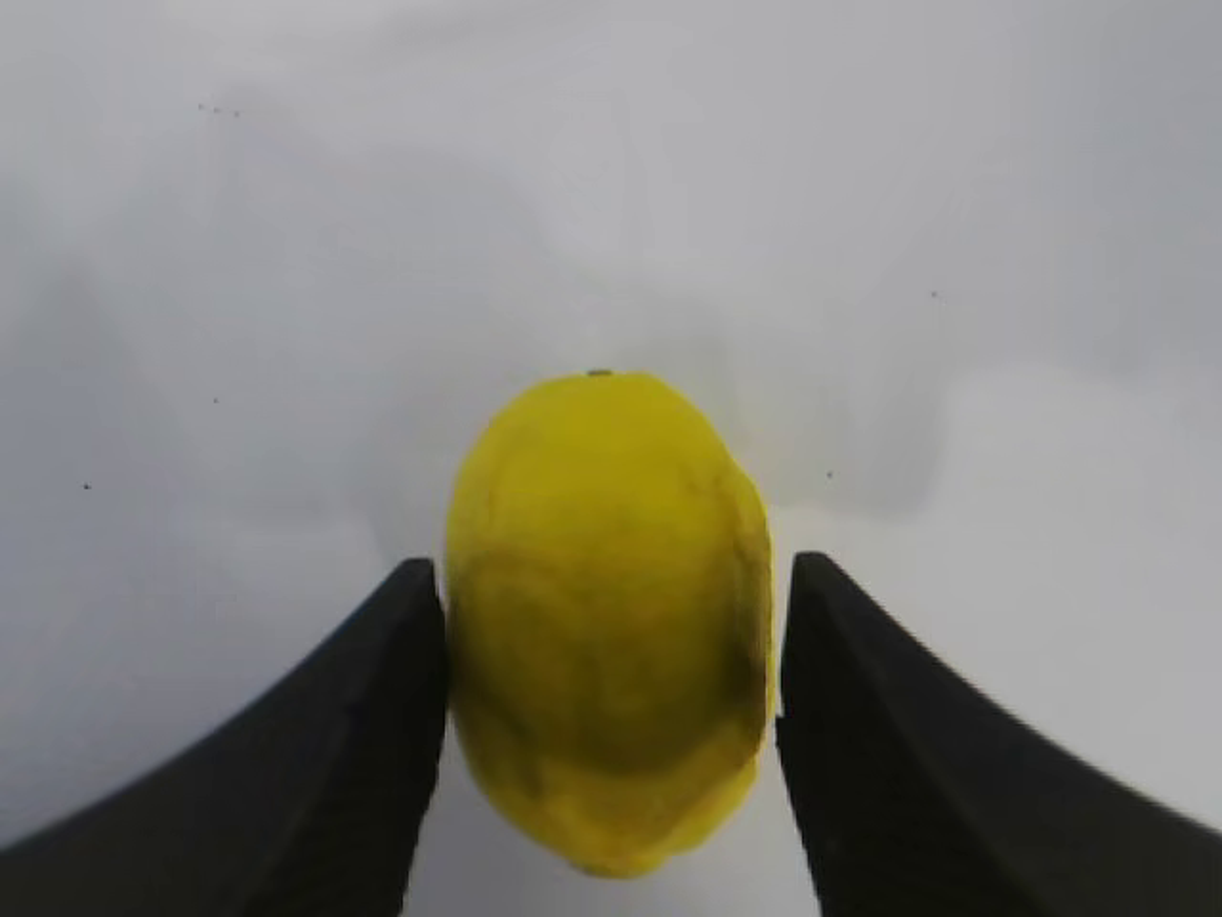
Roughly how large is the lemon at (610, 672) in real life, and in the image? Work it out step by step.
Actual size: about 6.2 cm
Endpoints: (605, 371), (614, 875)
Size in the image = sqrt((614 - 605)^2 + (875 - 371)^2) = 504 px
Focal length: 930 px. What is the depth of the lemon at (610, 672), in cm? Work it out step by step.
Distance = focal length * actual size / size in the image = 930 * 6.2 / 504 = 11.4 cm
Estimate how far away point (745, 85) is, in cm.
15.3
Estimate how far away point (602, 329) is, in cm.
15.9
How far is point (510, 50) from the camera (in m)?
0.161
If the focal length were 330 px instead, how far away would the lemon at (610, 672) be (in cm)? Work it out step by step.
Distance = focal length * actual size / size in the image = 330 * 6.2 / 504 = 4.1 cm
